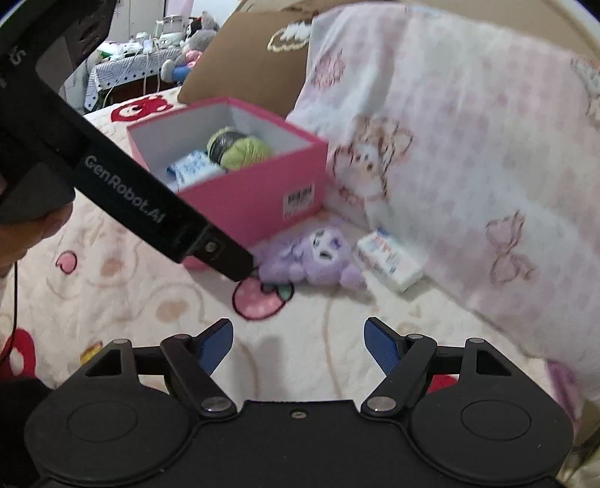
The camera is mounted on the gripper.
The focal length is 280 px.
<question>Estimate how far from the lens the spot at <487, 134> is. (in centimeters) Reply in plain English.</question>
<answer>The distance between the lens and the spot at <487, 134> is 23.9 cm.</answer>
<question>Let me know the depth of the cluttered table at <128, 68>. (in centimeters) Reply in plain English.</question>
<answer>Measured from the camera, the cluttered table at <128, 68> is 98.5 cm away.</answer>
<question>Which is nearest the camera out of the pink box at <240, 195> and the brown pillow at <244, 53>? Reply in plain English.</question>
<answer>Looking at the pink box at <240, 195> and the brown pillow at <244, 53>, what sits nearer the lens is the pink box.</answer>
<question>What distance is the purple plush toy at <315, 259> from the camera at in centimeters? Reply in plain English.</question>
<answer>Seen from the camera, the purple plush toy at <315, 259> lies at a depth of 28.5 cm.</answer>
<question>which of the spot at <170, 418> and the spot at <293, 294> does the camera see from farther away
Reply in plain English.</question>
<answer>Between the spot at <170, 418> and the spot at <293, 294>, the one lying at greater depth is the spot at <293, 294>.</answer>
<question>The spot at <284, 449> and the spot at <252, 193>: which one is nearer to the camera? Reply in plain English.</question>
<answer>Between the spot at <252, 193> and the spot at <284, 449>, the nearer to the camera turns out to be the spot at <284, 449>.</answer>
